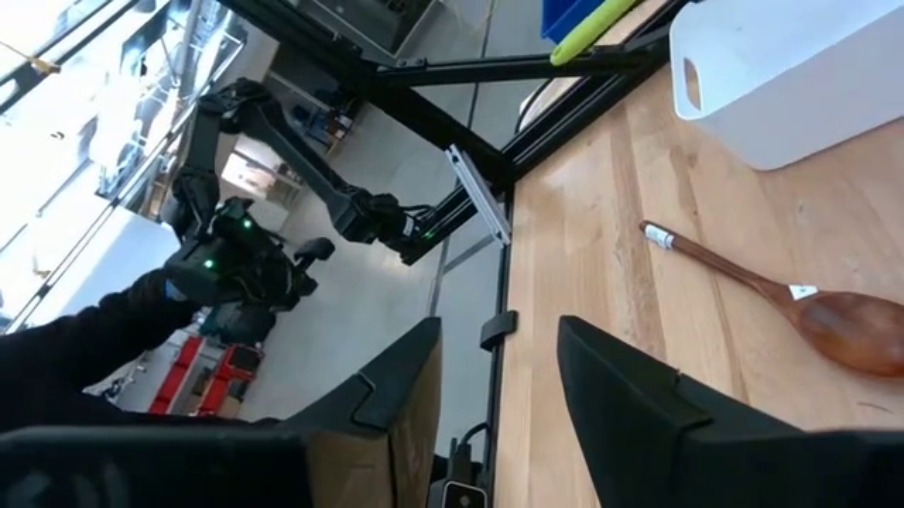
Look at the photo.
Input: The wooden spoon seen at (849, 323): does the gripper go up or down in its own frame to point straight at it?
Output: Down
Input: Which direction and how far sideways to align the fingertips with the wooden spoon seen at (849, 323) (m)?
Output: Right: 0.196 m
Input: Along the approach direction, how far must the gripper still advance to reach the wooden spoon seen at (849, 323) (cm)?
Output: About 11.5 cm
